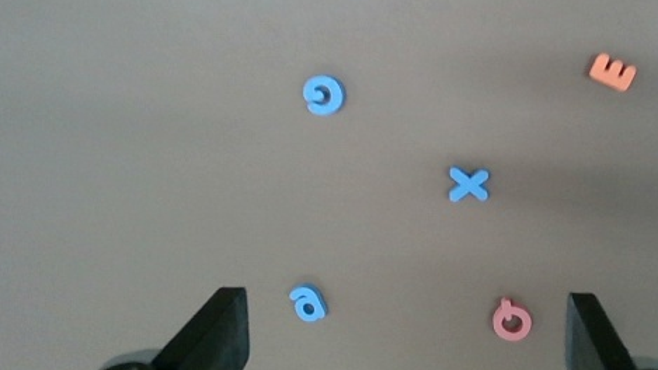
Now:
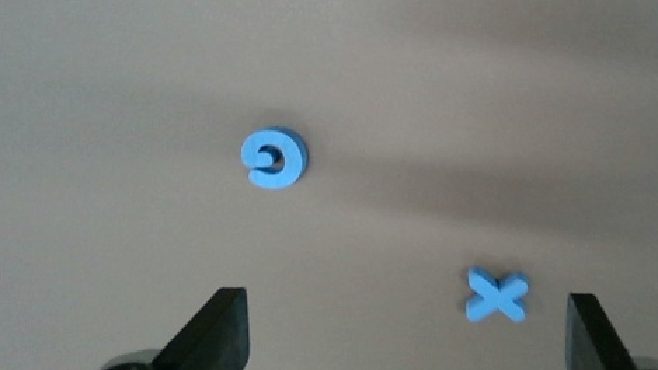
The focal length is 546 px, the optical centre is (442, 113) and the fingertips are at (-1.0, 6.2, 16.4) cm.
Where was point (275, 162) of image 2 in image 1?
[325, 97]
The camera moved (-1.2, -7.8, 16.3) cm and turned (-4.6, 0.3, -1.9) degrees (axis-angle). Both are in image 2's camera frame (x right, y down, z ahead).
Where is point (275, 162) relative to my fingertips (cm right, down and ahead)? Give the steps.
Same point in image 1: (325, 97)
Lens distortion: small
With the camera's turn undone = (325, 97) rotated by (4.6, -0.3, 1.9) degrees = (323, 49)
Shift in y = 49 - 162 = -113 px
Pixels from centre = 49 - 113 = -64 px
Depth = (focal length · move down - pixels from centre · move ahead) / shift = (546 · (-7.8) - (-64) · 16.3) / (-113) = (-4258.8 - (-1043.2)) / (-113) = -3215.6 / (-113) = 28.5 cm
Right of the camera = (x - centre x) · depth / focal length = (275 - 442) · 28.5 / 546 = -8.7 cm
Down from the camera = (y - centre y) · depth / focal length = (162 - 113) · 28.5 / 546 = 2.6 cm
From the fingertips = (right, down, depth) - fingertips = (-8.7, 2.6, 28.5) - (-1.0, 6.2, 16.4) = (-7.7, -3.6, 12.1) cm
Is that point where the fingertips would close? no
